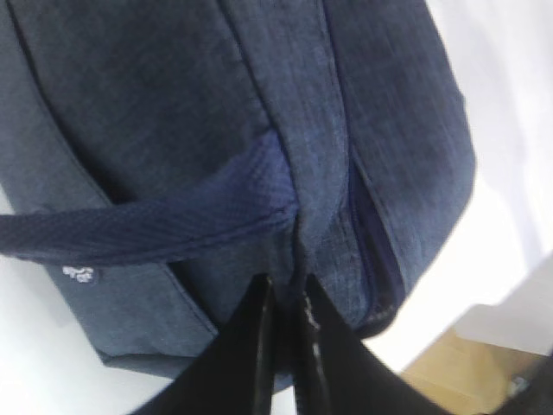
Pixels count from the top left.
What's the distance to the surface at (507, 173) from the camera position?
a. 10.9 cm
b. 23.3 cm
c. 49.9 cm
c.
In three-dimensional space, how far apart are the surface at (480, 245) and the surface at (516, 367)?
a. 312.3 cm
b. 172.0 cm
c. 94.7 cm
b.
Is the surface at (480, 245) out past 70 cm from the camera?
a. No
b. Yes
a.
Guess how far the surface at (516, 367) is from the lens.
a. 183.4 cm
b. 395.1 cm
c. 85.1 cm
a.
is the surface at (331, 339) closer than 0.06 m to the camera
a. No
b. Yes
a.
